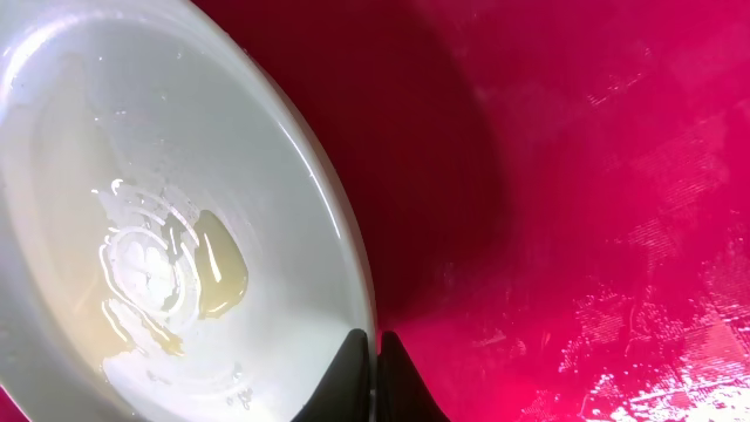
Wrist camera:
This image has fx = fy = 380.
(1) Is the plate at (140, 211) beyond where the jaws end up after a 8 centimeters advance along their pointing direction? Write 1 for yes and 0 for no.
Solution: 0
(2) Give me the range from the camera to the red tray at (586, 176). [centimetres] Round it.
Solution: 8
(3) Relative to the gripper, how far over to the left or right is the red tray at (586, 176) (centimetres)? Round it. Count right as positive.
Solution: 5
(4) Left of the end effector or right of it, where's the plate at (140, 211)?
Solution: left
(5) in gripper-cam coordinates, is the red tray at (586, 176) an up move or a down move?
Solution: up
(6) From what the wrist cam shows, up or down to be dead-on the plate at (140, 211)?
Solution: up
